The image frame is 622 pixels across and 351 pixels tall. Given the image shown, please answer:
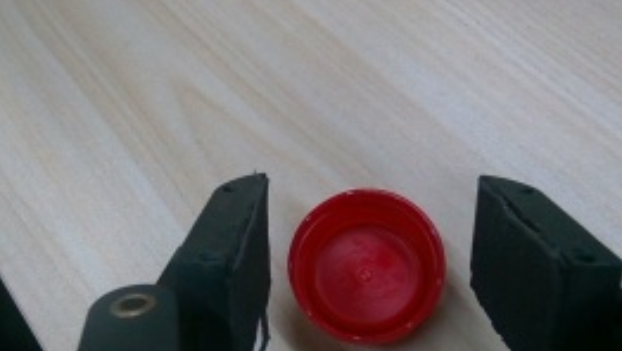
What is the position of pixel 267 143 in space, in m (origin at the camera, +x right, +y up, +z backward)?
(-0.011, 0.008, -0.133)

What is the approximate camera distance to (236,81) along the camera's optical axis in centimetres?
14.3

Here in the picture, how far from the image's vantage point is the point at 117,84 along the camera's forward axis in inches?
5.77

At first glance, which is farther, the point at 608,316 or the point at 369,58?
the point at 369,58

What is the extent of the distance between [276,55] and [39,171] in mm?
70

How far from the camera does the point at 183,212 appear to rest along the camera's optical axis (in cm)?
12.8

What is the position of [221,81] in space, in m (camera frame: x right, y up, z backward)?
(-0.024, 0.026, -0.143)

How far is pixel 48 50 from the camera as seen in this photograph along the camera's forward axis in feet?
0.508

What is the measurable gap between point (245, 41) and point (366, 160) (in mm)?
51

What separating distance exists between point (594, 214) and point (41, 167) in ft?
0.453

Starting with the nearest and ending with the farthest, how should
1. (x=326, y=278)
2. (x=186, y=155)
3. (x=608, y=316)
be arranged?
1. (x=608, y=316)
2. (x=326, y=278)
3. (x=186, y=155)

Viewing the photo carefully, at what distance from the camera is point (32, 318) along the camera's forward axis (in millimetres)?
120

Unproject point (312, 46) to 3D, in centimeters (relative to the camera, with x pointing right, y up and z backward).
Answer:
(0.0, 3.6, -14.5)

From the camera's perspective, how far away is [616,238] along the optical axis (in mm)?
113

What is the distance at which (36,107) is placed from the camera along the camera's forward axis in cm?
14.6

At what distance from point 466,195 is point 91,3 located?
126 mm

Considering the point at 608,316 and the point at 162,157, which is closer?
the point at 608,316

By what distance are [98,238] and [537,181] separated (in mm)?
107

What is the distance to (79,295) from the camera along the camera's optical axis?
0.399 ft

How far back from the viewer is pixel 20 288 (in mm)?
124

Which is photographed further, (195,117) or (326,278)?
(195,117)

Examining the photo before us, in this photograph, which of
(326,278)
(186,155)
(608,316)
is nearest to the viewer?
(608,316)

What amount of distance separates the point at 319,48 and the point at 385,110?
2.7cm
